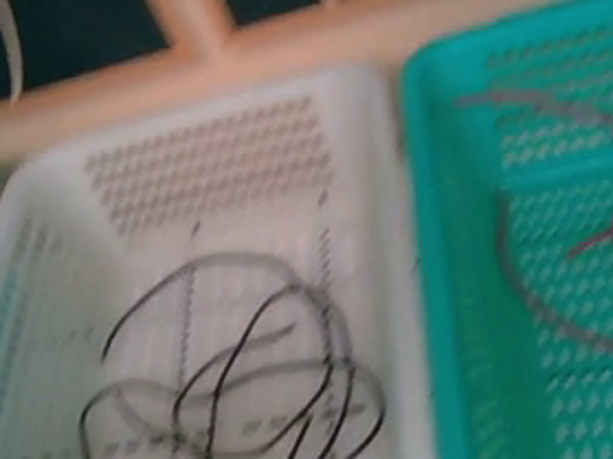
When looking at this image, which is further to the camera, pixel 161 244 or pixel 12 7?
pixel 161 244

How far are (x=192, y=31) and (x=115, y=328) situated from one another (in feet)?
0.696

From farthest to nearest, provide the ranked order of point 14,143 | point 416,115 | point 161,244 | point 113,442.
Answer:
point 14,143 > point 161,244 > point 113,442 > point 416,115

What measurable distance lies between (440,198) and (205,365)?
0.626 ft

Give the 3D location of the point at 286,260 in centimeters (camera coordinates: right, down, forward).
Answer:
(-1.4, 2.2, 59.7)

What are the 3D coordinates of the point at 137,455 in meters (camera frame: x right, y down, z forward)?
(-0.104, 0.139, 0.521)

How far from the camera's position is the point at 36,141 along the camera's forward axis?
672 millimetres

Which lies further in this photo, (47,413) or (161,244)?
(161,244)

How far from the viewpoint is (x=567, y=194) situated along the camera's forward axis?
0.561 metres

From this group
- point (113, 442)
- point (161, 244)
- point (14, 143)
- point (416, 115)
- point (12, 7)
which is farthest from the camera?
point (14, 143)

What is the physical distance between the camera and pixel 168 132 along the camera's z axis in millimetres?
579

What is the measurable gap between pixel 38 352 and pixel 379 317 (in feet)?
0.705

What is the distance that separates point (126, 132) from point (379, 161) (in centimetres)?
18.8

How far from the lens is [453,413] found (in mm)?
363

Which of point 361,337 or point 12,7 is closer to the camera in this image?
point 361,337

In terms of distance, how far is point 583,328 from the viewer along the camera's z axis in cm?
49.4

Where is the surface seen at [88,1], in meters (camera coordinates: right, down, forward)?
(-0.147, -0.154, 0.587)

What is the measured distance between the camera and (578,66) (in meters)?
0.537

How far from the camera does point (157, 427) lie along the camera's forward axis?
53.1cm

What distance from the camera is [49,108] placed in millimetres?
650

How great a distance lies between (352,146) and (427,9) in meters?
0.109

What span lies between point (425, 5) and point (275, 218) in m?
0.174

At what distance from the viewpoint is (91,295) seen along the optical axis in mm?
603
